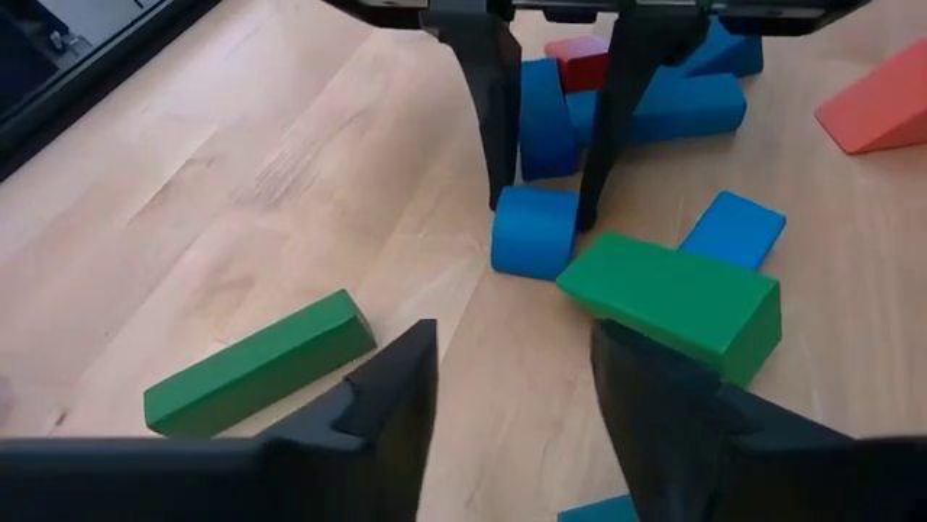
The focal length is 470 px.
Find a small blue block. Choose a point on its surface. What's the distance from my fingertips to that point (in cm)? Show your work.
Where the fingertips would meet: at (510, 348), depth ≈ 11.0 cm
Small blue block: at (536, 212), depth ≈ 17.9 cm
Forward = object depth - fingertip depth = 17.9 - 11.0 = 6.9 cm
Right of the fingertips ≈ 1.6 cm
Down from the fingertips ≈ -4.0 cm
Distance = √(forward² + right² + down²) = √(6.9² + 1.6² + (-4.0)²) = 8.1 cm
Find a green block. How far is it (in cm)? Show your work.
Position in the image: (297, 350)
Edges: (150, 427), (362, 318)
Apparent size = √((362 - 150)² + (427 - 318)²) = 238 px
Real size ≈ 7.4 cm
Depth = focal length × real size / apparent size = 470 × 7.4 / 238 = 14.6 cm
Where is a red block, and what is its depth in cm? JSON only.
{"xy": [581, 52], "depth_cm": 22.5}
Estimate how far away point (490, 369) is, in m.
0.166
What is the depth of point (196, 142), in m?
0.269
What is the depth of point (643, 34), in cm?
15.0
